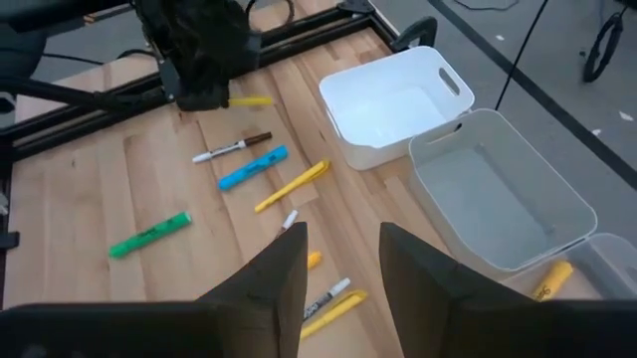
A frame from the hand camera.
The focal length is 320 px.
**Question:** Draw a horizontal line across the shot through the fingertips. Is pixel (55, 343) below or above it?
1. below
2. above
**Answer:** 1

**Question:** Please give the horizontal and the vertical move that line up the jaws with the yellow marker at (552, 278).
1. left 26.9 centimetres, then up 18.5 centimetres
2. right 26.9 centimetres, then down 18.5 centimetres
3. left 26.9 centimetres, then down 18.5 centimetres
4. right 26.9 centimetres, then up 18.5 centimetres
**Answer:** 2

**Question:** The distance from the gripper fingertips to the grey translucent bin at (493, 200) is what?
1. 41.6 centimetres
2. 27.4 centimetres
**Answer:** 1

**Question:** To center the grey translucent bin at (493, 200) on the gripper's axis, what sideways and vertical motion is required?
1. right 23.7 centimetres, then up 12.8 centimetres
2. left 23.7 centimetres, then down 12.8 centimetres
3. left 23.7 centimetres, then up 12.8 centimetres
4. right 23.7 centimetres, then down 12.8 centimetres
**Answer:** 4

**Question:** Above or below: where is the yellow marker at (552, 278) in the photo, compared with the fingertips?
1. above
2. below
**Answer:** 2

